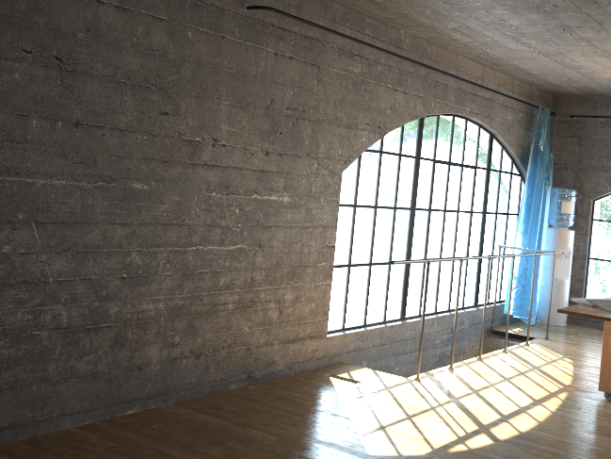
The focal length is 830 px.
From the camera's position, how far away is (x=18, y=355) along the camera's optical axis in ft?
12.4

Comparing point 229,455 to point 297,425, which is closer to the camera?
point 229,455

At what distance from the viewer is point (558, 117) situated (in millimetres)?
9353

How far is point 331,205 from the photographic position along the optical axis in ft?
19.0

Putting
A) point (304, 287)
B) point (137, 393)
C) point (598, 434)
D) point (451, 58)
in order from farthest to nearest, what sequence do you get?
1. point (451, 58)
2. point (304, 287)
3. point (598, 434)
4. point (137, 393)

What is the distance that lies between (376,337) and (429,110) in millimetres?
1918

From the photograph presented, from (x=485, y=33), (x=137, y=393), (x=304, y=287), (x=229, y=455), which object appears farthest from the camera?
(x=485, y=33)

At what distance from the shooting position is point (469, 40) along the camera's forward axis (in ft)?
21.4

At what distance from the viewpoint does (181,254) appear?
458 centimetres

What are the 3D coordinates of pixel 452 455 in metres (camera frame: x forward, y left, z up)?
(4.26, -0.73, -1.13)

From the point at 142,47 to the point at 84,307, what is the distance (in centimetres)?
133

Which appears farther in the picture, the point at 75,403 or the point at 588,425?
the point at 588,425

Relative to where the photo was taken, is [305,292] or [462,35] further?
[462,35]

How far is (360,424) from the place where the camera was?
182 inches

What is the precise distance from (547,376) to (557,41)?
2.52m

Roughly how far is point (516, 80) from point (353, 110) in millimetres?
3160

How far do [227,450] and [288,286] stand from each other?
1.66 m

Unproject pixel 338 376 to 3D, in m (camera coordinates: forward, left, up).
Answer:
(5.72, -0.22, -0.99)

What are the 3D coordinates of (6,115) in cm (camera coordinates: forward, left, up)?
(356, 130, 49)

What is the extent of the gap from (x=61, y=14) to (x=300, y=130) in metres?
2.01

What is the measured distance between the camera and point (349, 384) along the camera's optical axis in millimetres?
5527

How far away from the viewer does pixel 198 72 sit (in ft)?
14.8

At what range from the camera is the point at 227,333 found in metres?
5.00
